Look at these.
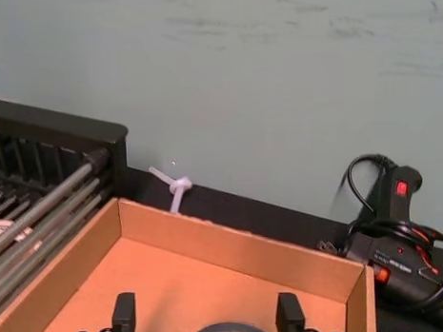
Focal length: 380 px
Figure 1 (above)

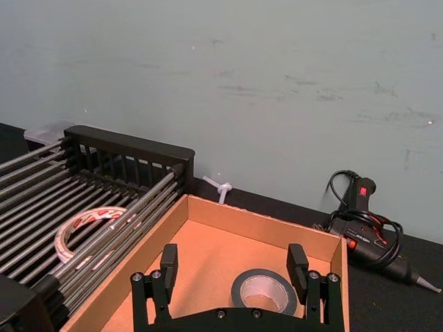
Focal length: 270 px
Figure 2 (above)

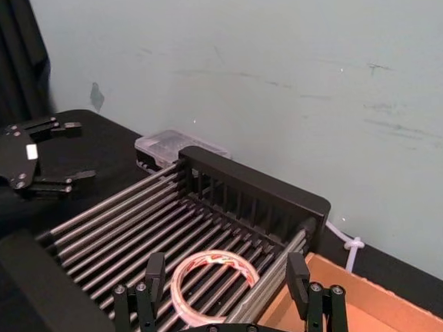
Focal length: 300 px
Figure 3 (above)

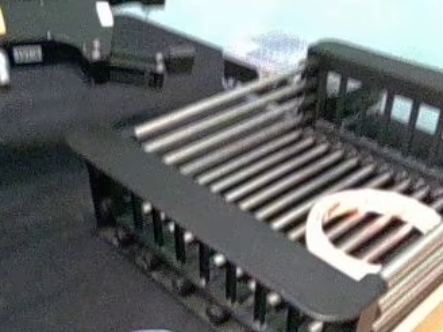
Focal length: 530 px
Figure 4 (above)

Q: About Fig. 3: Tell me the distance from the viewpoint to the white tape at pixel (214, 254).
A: It's about 13.6 inches away.
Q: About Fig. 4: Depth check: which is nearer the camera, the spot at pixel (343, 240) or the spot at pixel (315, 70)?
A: The spot at pixel (343, 240) is the nearer one.
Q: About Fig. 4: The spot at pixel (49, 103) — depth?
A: Looks like 23.5 inches.
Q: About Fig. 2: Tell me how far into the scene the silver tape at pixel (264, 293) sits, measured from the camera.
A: Estimated at 10.7 inches.
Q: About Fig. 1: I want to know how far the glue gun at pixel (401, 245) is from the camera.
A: Around 10.9 inches.
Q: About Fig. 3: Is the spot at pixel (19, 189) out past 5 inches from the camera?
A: Yes
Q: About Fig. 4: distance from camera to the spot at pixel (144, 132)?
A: Approximately 14.5 inches.
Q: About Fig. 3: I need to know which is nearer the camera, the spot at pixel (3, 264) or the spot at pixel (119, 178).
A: The spot at pixel (3, 264), I think.
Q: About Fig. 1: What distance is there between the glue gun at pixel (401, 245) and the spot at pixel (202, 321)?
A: Straight line: 6.1 inches.
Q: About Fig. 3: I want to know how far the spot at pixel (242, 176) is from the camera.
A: I'd estimate 14.9 inches.
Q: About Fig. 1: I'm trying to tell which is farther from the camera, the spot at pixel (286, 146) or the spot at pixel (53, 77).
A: That's the spot at pixel (53, 77).
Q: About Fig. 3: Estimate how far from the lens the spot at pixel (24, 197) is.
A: Its depth is about 11.7 inches.
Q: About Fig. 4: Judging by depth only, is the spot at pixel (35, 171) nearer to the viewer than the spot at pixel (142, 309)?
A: No
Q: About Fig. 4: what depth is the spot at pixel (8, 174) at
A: 18.4 inches.
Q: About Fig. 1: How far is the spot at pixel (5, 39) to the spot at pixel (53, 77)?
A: Somewhere around 2.8 inches.
